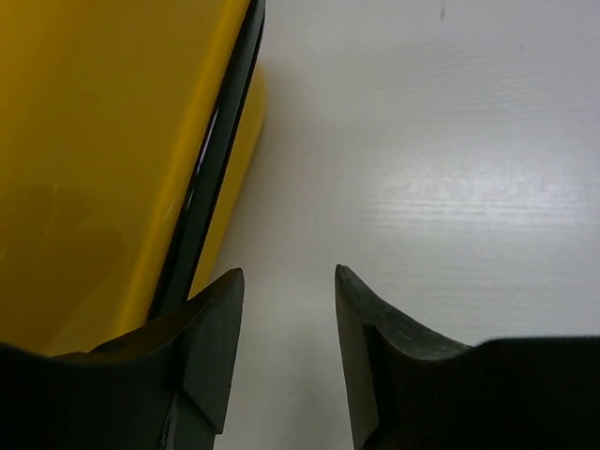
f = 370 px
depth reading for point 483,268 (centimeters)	22
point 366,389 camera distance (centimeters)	9
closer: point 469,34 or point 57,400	point 57,400
